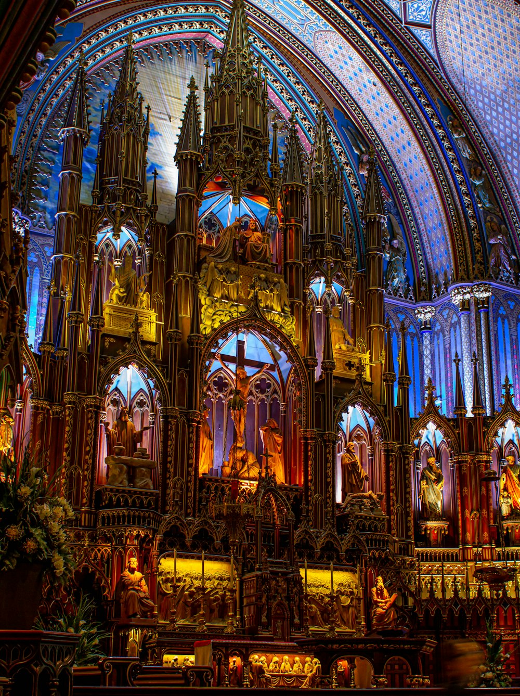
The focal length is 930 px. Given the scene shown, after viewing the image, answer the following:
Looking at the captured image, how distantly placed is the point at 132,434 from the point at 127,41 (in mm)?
15050

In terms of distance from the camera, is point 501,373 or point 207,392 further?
point 501,373

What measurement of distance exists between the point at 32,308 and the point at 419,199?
616 inches

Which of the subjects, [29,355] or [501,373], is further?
[501,373]

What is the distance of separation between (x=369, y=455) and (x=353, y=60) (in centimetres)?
1587

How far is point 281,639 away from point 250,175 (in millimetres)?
14608

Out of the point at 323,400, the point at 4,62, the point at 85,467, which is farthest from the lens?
the point at 323,400

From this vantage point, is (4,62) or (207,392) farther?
(207,392)

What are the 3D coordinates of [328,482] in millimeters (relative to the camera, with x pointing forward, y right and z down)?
(27625, 2031, 4008)

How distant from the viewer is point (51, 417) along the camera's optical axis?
24.5 metres

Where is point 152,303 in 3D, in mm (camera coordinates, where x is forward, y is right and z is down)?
(28062, -3240, -1357)

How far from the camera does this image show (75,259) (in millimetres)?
27078

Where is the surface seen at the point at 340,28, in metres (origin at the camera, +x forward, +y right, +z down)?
(34.78, 3.00, -11.95)

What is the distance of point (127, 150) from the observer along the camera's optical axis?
2942cm

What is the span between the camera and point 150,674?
62.3 ft

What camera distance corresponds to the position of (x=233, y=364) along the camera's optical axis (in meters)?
28.8

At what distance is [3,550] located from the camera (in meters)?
11.3

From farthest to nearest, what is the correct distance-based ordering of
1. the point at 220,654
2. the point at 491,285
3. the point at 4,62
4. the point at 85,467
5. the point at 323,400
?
1. the point at 491,285
2. the point at 323,400
3. the point at 85,467
4. the point at 220,654
5. the point at 4,62

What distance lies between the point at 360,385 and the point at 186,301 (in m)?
6.02

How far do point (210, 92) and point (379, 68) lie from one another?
7236 mm

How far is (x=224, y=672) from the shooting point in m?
19.2

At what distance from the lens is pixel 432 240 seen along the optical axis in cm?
3553

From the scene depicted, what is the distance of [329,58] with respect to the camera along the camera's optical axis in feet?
119
